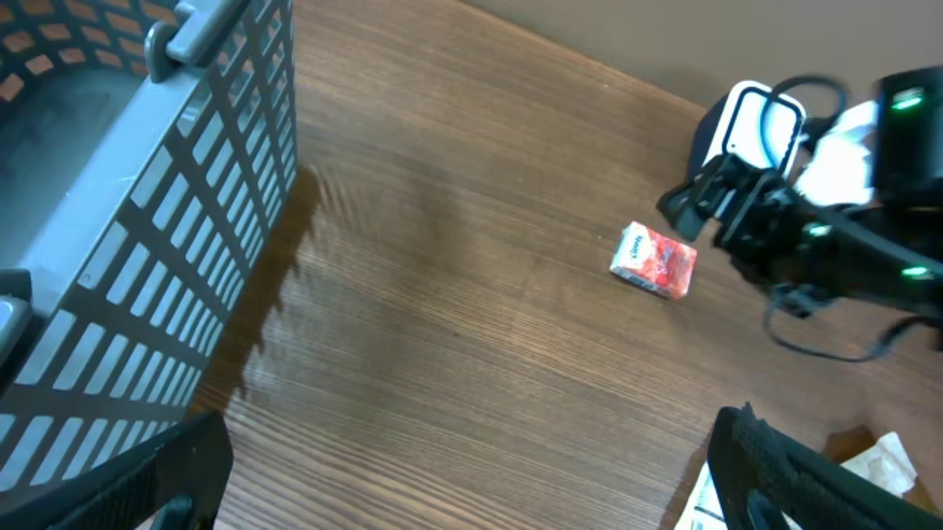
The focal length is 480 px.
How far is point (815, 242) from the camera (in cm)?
28.7
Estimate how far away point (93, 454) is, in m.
0.221
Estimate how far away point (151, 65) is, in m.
0.161
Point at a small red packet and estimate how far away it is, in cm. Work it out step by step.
Position in the image: (653, 262)
Edge pixels: (619, 245), (690, 279)
Size in pixels = sqrt((690 - 619)**2 + (279 - 245)**2) = 79 px
Physical size ~ 7.6 cm
Distance = focal length * physical size / size in pixels = 480 * 7.6 / 79 = 46.2 cm
